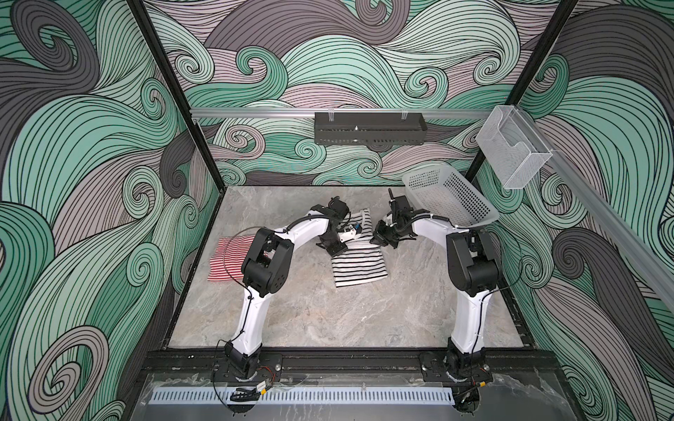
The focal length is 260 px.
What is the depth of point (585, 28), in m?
0.683
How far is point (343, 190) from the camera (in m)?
1.230
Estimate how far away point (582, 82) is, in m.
0.690
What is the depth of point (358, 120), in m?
0.967
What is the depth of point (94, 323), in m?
0.611
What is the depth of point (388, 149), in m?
1.132
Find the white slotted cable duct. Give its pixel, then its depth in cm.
(211, 396), 70.8 cm
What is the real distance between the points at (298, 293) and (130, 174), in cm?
62.5
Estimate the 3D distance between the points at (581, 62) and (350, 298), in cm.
96.0
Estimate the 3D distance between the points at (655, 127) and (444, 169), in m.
0.664
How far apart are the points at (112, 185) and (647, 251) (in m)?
1.246
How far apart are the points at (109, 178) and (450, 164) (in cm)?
125.0
